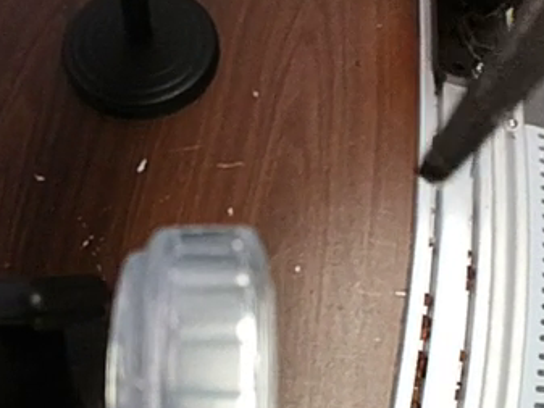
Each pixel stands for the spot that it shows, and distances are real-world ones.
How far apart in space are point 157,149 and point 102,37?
3.60 inches

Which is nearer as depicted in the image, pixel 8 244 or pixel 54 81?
pixel 8 244

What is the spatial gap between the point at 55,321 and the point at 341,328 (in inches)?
9.80

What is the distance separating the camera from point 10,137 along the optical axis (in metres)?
0.336

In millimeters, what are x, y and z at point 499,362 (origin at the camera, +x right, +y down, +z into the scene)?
(151, 104, 329)

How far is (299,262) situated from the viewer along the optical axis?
1.102 feet

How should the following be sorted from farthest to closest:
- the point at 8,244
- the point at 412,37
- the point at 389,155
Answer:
the point at 412,37 → the point at 389,155 → the point at 8,244

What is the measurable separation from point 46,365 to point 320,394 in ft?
0.759

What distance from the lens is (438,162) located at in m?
0.084

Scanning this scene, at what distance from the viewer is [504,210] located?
0.366 meters

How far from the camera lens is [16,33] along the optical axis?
1.195ft

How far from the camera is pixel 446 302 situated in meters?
0.339

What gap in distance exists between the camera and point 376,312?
33.1cm

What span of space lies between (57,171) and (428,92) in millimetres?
272

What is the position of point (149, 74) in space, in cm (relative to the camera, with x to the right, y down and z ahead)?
(-8.1, -8.6, 34.8)

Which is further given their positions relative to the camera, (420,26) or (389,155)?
(420,26)

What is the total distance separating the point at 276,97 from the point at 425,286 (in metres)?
0.162

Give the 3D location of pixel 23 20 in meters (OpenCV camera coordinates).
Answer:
(-0.189, -0.141, 0.369)

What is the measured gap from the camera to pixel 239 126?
1.189ft

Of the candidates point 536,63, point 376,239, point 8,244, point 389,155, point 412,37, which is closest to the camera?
point 536,63

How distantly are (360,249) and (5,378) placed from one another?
0.891 ft

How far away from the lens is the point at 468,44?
402 millimetres

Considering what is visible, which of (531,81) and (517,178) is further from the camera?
(517,178)
